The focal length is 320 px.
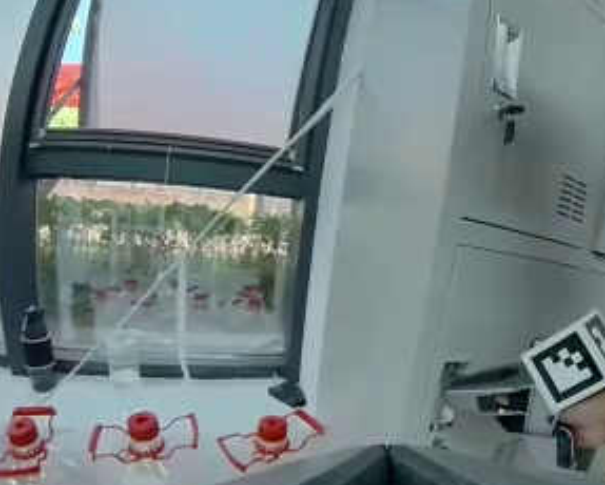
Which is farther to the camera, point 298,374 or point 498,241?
point 298,374

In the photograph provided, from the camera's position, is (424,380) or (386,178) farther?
(386,178)

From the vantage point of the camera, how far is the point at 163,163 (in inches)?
38.30

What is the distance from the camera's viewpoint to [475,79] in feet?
1.08

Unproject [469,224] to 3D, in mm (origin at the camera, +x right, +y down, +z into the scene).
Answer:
(197, -27, 348)

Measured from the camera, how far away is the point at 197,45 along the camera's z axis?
1.06m

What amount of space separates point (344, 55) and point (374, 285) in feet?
2.63

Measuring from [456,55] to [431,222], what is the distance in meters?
0.21

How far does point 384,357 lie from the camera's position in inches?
16.73

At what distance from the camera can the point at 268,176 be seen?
3.411ft

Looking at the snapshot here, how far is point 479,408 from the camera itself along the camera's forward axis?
0.27 meters

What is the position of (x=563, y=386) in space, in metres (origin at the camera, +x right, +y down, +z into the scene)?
(0.225, 0.124, 0.197)

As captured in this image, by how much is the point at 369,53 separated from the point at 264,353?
99.1 cm

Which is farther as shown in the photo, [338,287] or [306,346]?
[306,346]

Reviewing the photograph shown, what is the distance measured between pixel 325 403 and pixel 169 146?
0.85m

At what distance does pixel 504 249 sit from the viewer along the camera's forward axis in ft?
1.18

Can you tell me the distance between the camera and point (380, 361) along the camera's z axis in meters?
0.43

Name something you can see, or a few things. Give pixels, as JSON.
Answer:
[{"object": "window", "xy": [184, 55]}]
